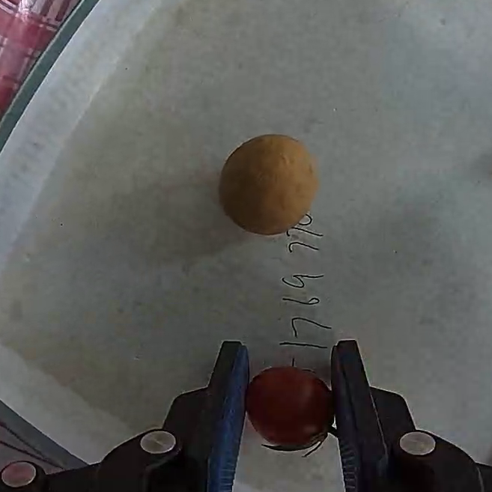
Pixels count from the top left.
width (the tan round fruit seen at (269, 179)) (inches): 1.0
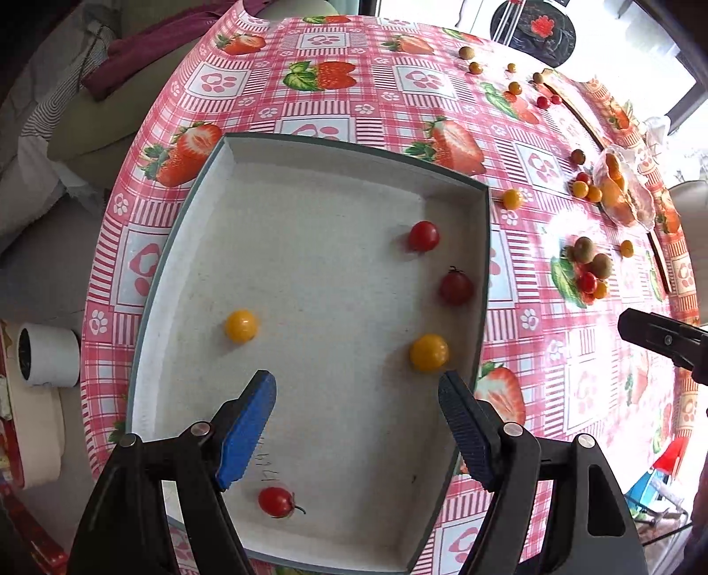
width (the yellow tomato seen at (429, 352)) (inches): 1.0
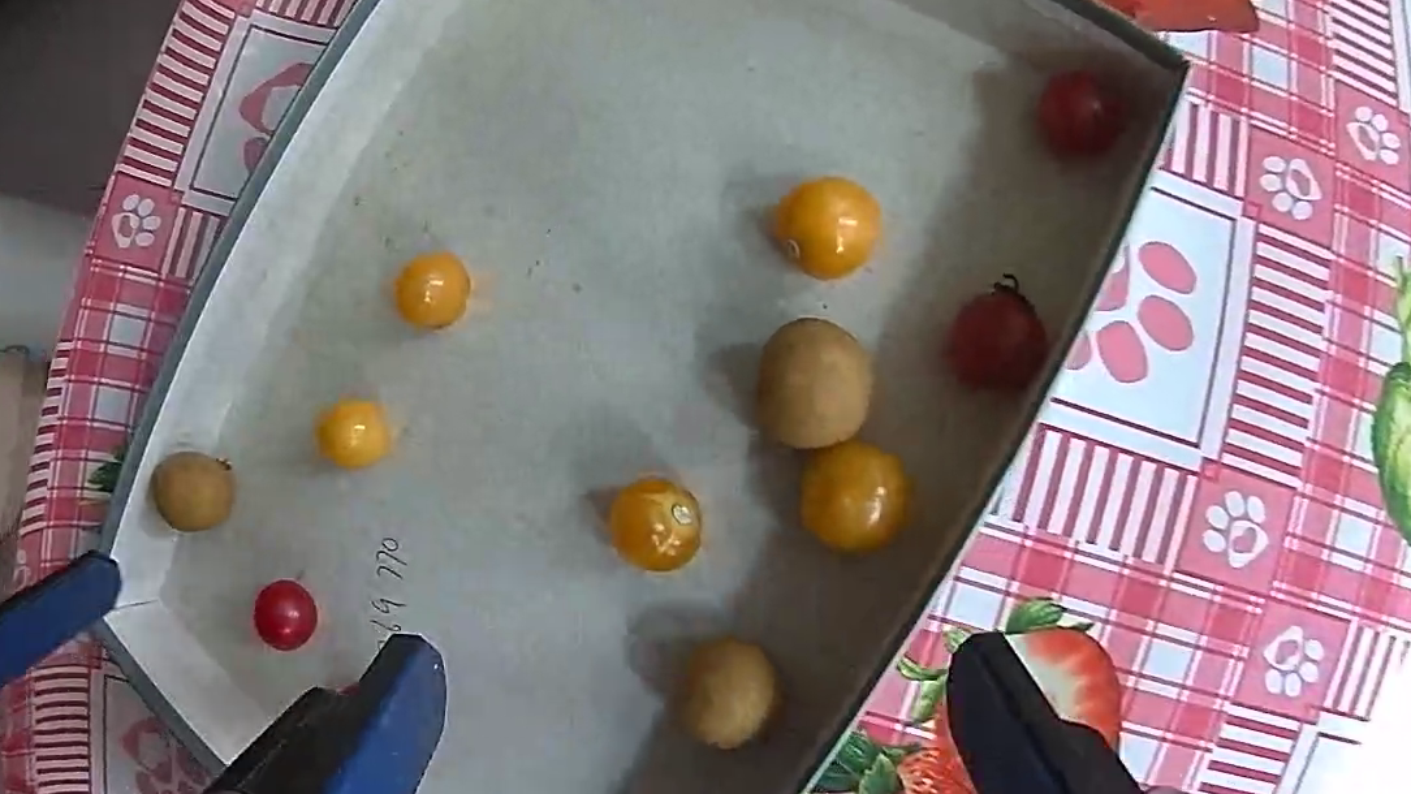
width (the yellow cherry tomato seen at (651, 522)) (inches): 0.9
